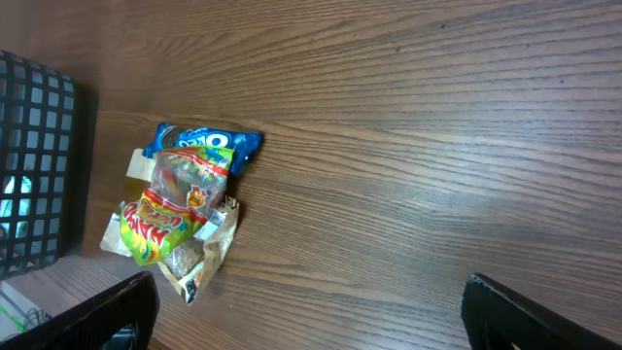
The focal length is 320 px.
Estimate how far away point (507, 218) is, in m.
0.272
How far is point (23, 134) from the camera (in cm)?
49.5
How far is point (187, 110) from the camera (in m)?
0.475
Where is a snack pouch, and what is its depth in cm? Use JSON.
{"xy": [162, 219], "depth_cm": 36.3}
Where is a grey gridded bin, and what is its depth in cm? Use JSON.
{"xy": [49, 107], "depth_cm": 51.9}
